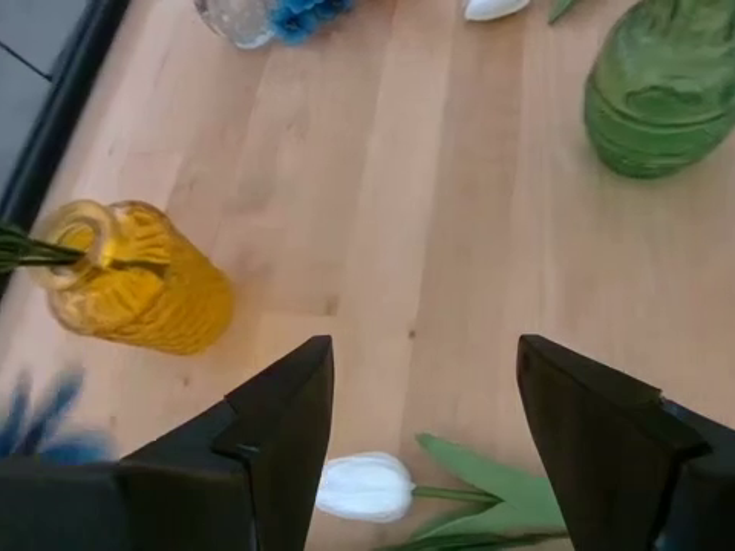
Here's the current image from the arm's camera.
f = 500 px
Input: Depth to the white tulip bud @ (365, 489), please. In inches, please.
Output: 8.7 inches
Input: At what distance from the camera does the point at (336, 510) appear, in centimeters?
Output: 22.3 centimeters
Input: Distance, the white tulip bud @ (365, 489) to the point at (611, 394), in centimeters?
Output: 17.1 centimeters
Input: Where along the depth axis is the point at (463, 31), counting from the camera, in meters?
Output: 0.346 meters
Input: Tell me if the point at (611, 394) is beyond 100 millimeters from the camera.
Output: no
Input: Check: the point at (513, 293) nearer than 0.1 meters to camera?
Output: no
